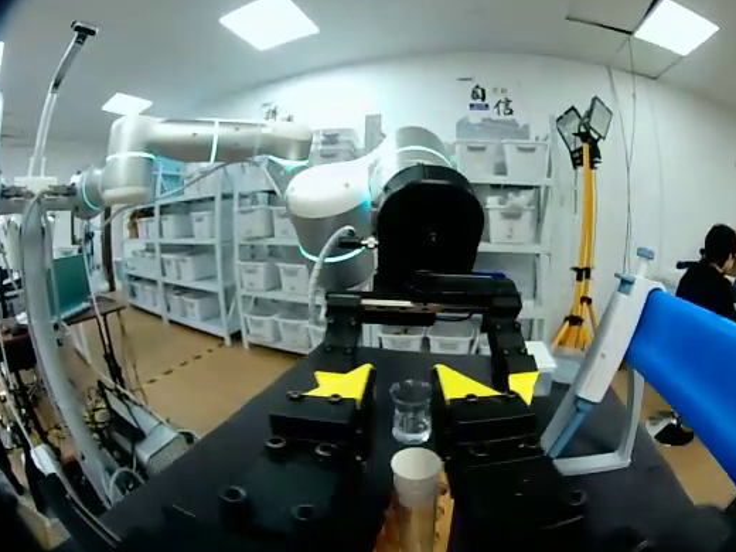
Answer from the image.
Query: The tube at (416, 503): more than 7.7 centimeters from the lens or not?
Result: yes
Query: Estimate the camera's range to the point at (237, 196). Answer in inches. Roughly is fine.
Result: ~88 inches
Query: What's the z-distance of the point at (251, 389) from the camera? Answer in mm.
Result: ~1817 millimeters
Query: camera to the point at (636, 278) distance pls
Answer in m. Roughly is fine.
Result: ~0.17 meters
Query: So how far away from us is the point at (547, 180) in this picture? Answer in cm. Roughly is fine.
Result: ~149 centimeters
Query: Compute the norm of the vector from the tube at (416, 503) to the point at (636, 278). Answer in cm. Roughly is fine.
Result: ~23 centimeters
